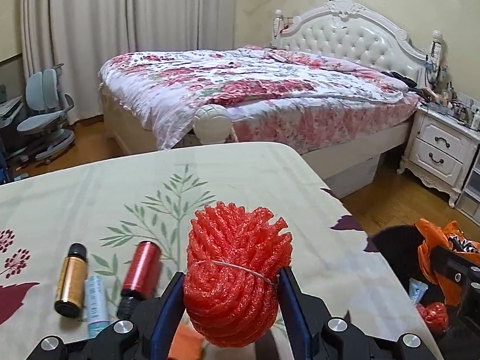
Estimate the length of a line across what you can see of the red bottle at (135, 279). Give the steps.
Actual size ≈ 2.5 cm
Edges: (125, 276), (155, 287)
Size in the image = √((155 − 125)² + (287 − 276)²) = 32 px
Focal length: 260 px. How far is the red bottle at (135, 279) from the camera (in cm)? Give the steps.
Depth = focal length × actual size ÷ size in the image = 260 × 2.5 ÷ 32 = 20.3 cm
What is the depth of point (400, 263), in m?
0.396
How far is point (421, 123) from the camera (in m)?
1.326
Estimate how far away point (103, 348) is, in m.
0.061
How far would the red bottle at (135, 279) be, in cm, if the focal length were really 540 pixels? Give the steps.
Depth = focal length × actual size ÷ size in the image = 540 × 2.5 ÷ 32 = 42.2 cm
